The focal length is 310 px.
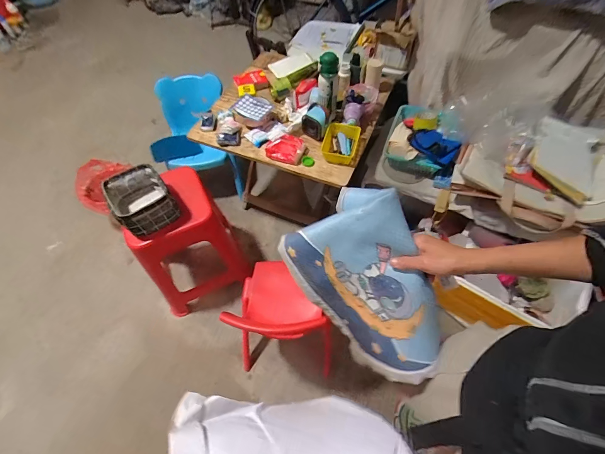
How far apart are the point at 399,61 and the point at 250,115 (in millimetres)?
733

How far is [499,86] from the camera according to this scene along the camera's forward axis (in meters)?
1.186

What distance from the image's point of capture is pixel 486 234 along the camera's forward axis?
115.4 cm

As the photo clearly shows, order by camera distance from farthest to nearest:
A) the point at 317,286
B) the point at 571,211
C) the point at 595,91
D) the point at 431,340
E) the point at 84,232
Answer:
the point at 84,232
the point at 595,91
the point at 571,211
the point at 317,286
the point at 431,340

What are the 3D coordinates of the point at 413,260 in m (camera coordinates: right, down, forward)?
(0.172, 0.052, 0.474)

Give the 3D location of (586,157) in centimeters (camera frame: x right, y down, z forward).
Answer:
(92.6, -22.7, 99.8)

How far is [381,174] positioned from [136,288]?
44.72 inches

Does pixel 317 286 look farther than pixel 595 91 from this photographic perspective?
No

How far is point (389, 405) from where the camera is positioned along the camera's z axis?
1.102 metres

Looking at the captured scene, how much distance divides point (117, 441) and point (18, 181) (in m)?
1.751

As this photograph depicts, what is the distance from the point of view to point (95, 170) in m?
1.464

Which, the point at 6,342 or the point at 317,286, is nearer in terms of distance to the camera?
the point at 317,286

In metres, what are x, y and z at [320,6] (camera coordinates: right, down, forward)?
(0.136, -1.627, 2.264)

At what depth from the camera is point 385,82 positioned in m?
1.356

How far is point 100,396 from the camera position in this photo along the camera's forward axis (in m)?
1.121

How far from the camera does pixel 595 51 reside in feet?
3.551

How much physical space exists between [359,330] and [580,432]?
0.456 meters

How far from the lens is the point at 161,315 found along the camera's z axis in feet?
4.173

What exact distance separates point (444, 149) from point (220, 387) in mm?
1189

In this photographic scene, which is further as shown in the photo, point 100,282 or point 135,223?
point 100,282

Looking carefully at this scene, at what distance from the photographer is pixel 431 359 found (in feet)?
1.819

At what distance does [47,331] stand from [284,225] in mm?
1081

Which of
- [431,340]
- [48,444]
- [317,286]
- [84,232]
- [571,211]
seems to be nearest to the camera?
[431,340]
